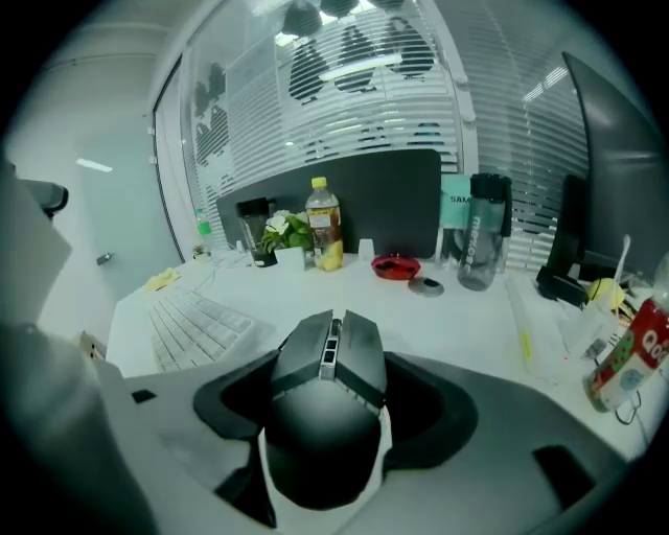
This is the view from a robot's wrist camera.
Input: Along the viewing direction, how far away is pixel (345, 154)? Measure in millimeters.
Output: roughly 360 millimetres
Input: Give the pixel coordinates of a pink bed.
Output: not in view
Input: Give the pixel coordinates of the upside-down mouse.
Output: no upside-down mouse in this image
